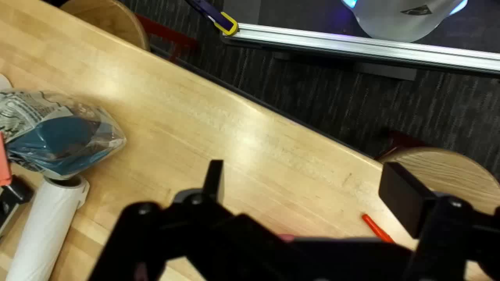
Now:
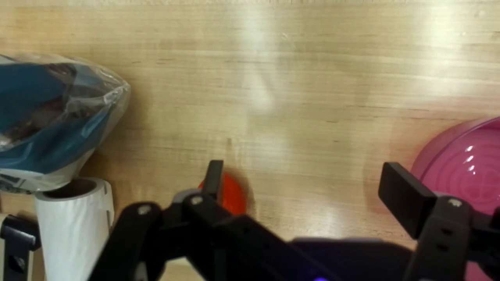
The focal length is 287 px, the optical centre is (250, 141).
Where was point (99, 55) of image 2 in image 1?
[117, 111]
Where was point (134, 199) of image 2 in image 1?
[100, 198]
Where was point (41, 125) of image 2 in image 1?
[72, 152]
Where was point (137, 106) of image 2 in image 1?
[126, 147]
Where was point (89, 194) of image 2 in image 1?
[75, 187]
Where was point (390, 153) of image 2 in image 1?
hidden
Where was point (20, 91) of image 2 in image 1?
[70, 134]
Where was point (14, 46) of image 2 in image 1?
[69, 81]
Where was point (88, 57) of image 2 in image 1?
[110, 109]
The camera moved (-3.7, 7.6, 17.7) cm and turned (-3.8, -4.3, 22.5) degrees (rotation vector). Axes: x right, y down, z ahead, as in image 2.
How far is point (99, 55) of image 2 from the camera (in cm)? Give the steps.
In image 1: (117, 111)
Lens distortion: small
Corrected for the turn = (117, 111) rotated by (3.8, 4.3, -22.5) degrees = (137, 141)
Parallax in y = 141 - 55 = 86 px
Pixels from centre = 141 - 141 = 0 px
Depth = (focal length × move down - pixels from centre × move ahead) / parallax = (287 × 7.6 - 0 × 17.7) / 86 = (2181.2 - 0) / 86 = 2181.2 / 86 = 25.4 cm
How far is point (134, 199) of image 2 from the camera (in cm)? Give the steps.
In image 1: (100, 198)
Lens distortion: small
Corrected for the turn = (100, 198) rotated by (3.8, 4.3, -22.5) degrees = (156, 224)
Parallax in y = 224 - 199 = 25 px
Pixels from centre = 224 - 141 = 83 px
Depth = (focal length × move down - pixels from centre × move ahead) / parallax = (287 × 7.6 - 83 × 17.7) / 25 = (2181.2 - 1469.1) / 25 = 712.1 / 25 = 28.5 cm
